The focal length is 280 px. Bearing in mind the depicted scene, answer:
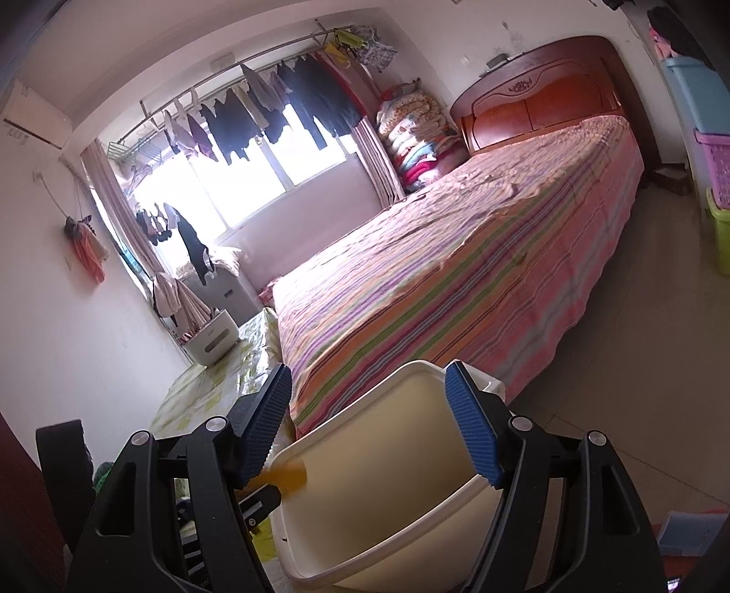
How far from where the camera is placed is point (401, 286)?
0.488 m

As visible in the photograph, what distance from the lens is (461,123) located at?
2.028m

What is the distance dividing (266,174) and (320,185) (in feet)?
1.926

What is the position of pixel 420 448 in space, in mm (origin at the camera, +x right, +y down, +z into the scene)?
(62, 171, 285)

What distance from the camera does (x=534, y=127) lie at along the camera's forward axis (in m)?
1.402

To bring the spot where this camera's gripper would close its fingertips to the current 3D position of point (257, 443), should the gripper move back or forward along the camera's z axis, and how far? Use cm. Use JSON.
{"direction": "back", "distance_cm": 5.3}

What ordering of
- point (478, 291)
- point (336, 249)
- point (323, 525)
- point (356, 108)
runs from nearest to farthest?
point (323, 525), point (478, 291), point (336, 249), point (356, 108)

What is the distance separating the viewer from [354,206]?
2.903 meters

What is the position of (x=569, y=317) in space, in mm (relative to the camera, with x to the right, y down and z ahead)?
(510, 47, 574)

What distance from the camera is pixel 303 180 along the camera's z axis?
269.5 centimetres

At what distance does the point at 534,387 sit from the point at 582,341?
0.689 ft

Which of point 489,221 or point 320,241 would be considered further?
point 320,241

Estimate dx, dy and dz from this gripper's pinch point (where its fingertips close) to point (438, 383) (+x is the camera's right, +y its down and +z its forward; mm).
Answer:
(71, 48, 138)

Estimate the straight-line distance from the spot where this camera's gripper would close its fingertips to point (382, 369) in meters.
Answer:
0.312

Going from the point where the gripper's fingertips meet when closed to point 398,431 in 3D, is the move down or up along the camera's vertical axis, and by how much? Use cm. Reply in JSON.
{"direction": "down", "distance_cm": 10.8}

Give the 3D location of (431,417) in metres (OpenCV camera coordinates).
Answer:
(0.073, 0.132, 0.289)

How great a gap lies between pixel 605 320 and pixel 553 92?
153.1cm

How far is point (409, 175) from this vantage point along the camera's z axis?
2.595m

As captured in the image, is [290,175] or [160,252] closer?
[160,252]

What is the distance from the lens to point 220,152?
6.987ft

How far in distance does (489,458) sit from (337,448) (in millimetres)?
241

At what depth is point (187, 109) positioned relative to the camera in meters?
1.634

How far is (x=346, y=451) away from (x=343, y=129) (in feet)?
8.968

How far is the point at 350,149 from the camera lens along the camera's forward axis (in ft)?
9.145

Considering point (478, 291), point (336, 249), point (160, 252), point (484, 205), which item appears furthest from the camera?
point (160, 252)

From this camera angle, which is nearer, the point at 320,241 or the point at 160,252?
the point at 160,252

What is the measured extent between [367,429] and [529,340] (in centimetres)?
42.8
